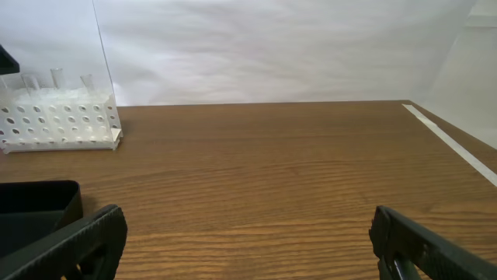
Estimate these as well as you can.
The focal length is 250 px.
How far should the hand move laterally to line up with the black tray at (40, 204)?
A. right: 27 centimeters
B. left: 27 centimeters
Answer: B
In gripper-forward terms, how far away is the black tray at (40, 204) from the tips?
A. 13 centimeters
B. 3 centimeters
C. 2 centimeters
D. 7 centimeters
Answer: A
